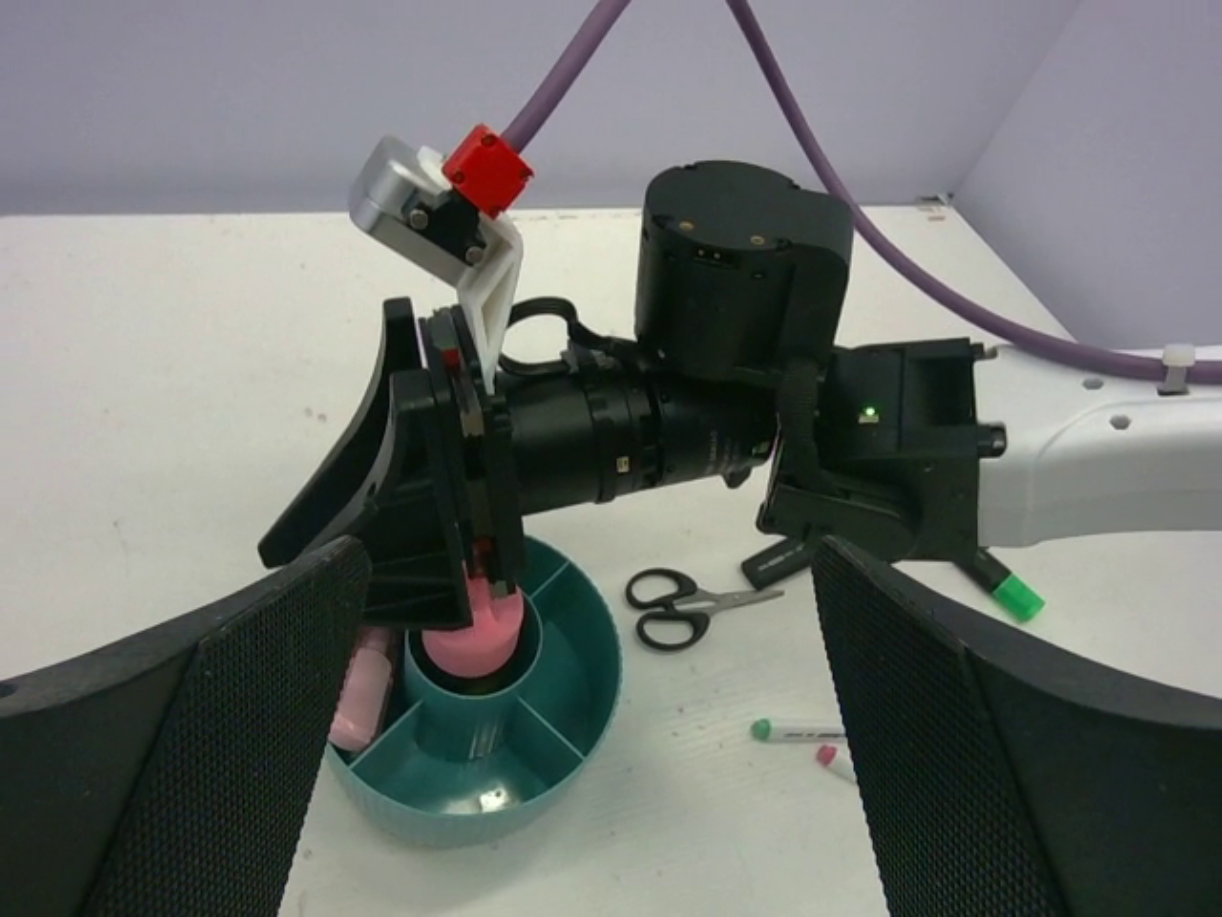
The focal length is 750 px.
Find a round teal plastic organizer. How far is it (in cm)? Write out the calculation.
Location: (464, 768)
Endpoints: (370, 820), (607, 613)
Span in pixels = √((607 - 370)² + (820 - 613)²) = 315 px
Real span ≈ 14.9 cm
Distance from the camera = focal length · real span / span in pixels = 750 · 14.9 / 315 = 35.5 cm
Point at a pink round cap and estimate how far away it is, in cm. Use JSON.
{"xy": [472, 650], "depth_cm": 30.4}
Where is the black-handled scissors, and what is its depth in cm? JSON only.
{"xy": [690, 606], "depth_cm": 50.6}
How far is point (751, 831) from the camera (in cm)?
42.7
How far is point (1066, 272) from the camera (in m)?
0.872
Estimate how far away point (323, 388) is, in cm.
55.1
